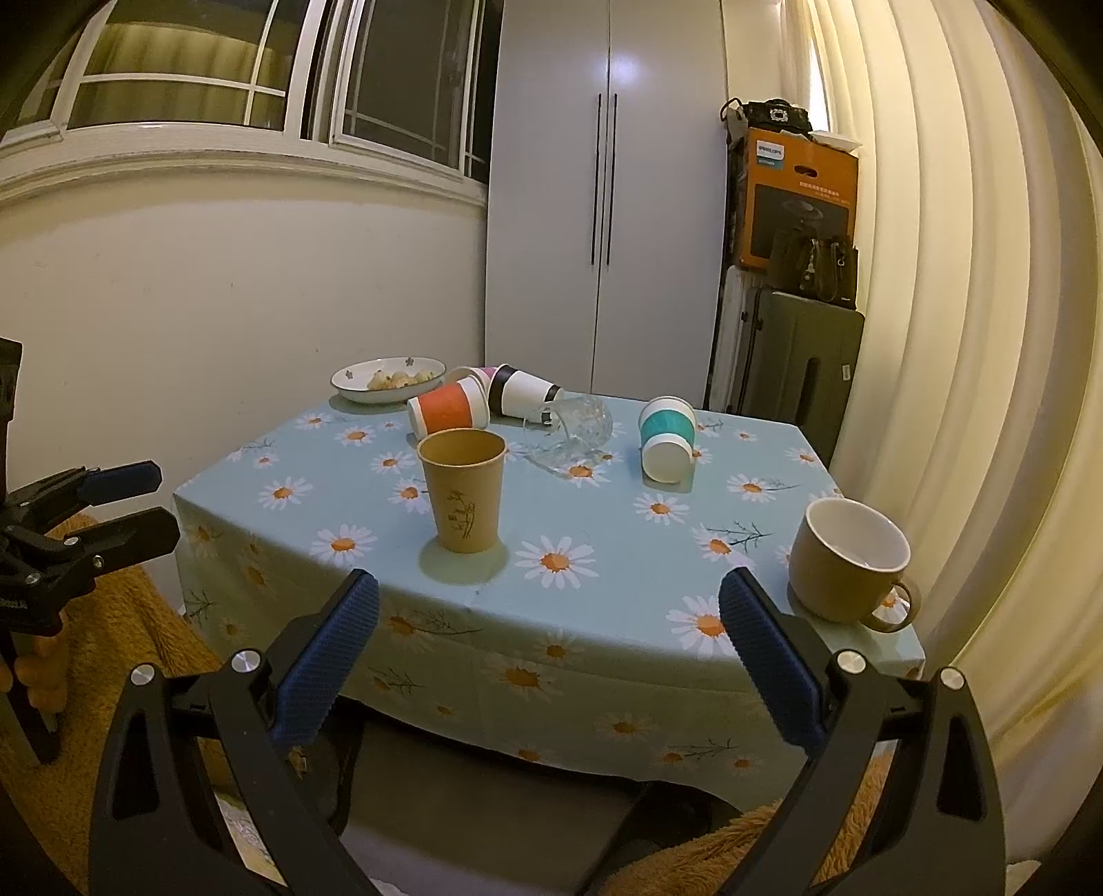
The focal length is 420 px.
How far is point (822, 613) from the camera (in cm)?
25.7
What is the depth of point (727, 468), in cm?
49.6
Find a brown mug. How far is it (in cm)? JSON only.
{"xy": [844, 540], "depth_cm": 30.7}
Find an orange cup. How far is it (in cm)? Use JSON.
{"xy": [453, 406], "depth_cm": 51.5}
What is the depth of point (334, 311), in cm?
95.5
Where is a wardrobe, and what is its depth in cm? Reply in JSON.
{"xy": [606, 150], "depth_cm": 139.5}
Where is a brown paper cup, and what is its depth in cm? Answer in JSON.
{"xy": [473, 471], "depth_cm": 30.0}
